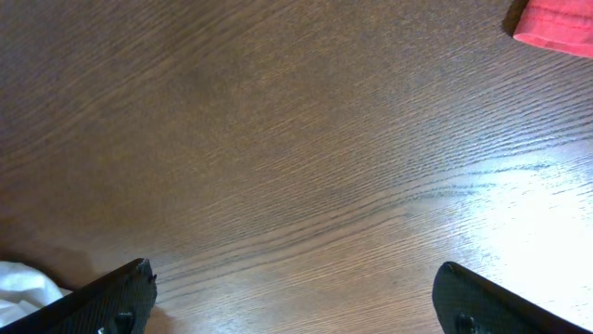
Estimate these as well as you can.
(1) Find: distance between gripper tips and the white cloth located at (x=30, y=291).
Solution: ~360mm
